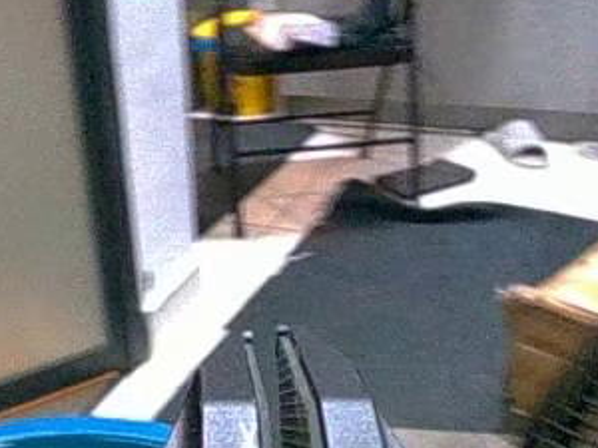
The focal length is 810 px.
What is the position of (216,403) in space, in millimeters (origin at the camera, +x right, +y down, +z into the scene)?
(-9, 19, 85)

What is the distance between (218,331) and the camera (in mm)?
1418

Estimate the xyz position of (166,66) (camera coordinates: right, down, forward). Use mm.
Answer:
(-211, -248, 1276)

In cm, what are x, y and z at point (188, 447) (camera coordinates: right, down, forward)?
(-1.1, 2.3, 8.2)

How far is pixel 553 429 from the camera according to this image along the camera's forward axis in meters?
0.42

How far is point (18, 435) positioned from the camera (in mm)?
379

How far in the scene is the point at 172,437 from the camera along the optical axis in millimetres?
84

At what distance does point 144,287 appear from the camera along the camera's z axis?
1.29 meters

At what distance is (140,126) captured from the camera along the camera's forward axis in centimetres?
122.7

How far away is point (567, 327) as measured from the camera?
3.600ft

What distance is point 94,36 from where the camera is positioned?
109.3cm

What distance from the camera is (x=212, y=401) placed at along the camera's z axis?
0.09 metres
